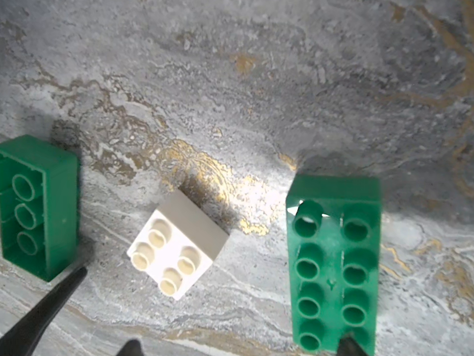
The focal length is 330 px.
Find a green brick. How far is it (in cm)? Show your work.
Pixel: (34, 170)
Endpoints: (35, 138), (35, 275)
Size in pixels = 275 - 138 = 137 px
Real size ~ 7.0 cm
Distance = focal length * real size / size in pixels = 330 * 7.0 / 137 = 16.9 cm
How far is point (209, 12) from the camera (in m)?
0.124
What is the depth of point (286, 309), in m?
0.160
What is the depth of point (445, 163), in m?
0.117
